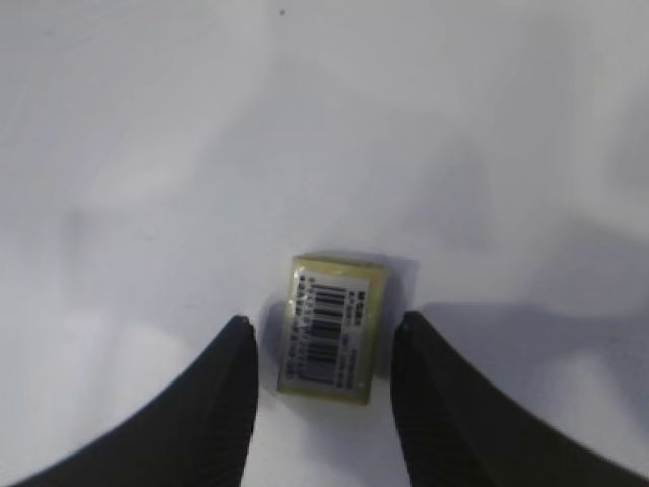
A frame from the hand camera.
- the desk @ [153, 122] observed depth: 5.0 inches
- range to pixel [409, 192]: 4.7 inches
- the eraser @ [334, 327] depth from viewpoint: 4.3 inches
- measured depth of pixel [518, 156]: 4.6 inches
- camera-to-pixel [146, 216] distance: 5.1 inches
